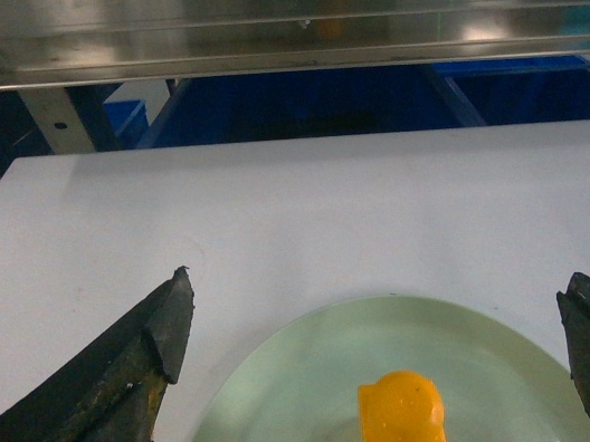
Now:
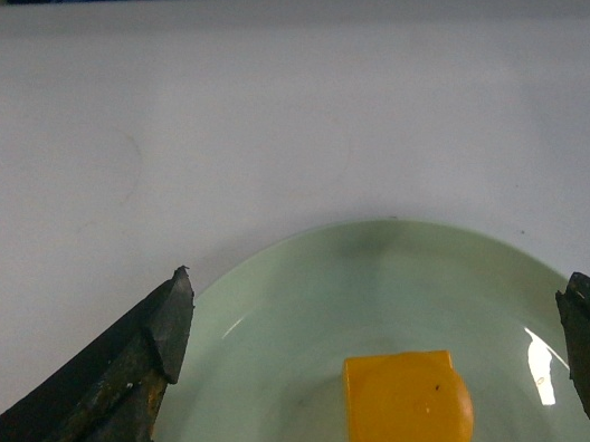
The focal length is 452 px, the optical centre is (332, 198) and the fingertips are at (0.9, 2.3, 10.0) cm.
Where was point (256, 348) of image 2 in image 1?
[291, 398]
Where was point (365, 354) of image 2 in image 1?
[371, 383]
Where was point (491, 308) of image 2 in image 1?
[475, 367]
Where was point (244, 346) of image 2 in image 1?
[281, 397]
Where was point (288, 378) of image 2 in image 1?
[317, 420]
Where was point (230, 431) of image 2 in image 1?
out of view
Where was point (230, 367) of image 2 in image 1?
[272, 412]
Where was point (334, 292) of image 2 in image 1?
[350, 355]
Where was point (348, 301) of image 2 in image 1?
[360, 361]
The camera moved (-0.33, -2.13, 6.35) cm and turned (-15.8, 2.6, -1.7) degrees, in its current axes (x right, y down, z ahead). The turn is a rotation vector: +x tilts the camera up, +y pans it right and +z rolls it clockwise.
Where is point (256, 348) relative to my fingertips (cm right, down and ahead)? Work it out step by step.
In image 1: (291, 398)
Lens distortion: small
With the camera's turn undone = (291, 398) rotated by (15.8, -2.6, 1.7) degrees = (270, 261)
Disparity in y = 261 − 348 = -87 px
Pixels from centre = 261 − 198 = 63 px
Depth = (focal length × move down − pixels from centre × move ahead) ÷ disparity = (452 × (-2.13) − 63 × 6.35) ÷ (-87) = (-962.76 − 400.05) ÷ (-87) = -1362.81 ÷ (-87) = 15.7 cm
Right of the camera = (x − centre x) × depth ÷ focal length = (256 − 332) × 15.7 ÷ 452 = -2.6 cm
Down from the camera = (y − centre y) × depth ÷ focal length = (348 − 198) × 15.7 ÷ 452 = 5.2 cm
Offset = (right, down, depth) − fingertips = (-2.6, 5.2, 15.7) − (0.9, 2.3, 10.0) = (-3.5, 2.9, 5.7) cm
Would closing now pinch that exact spot? no
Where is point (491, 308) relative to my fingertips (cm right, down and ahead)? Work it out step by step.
In image 1: (475, 367)
Lens distortion: small
With the camera's turn undone = (475, 367) rotated by (15.8, -2.6, 1.7) degrees = (442, 237)
Disparity in y = 237 − 308 = -71 px
Pixels from centre = 237 − 198 = 39 px
Depth = (focal length × move down − pixels from centre × move ahead) ÷ disparity = (452 × (-2.13) − 39 × 6.35) ÷ (-71) = (-962.76 − 247.65) ÷ (-71) = -1210.41 ÷ (-71) = 17.0 cm
Right of the camera = (x − centre x) × depth ÷ focal length = (491 − 332) × 17.0 ÷ 452 = 6.0 cm
Down from the camera = (y − centre y) × depth ÷ focal length = (308 − 198) × 17.0 ÷ 452 = 4.1 cm
Offset = (right, down, depth) − fingertips = (6.0, 4.1, 17.0) − (0.9, 2.3, 10.0) = (5.1, 1.8, 7.0) cm
Would closing now pinch that exact spot? no
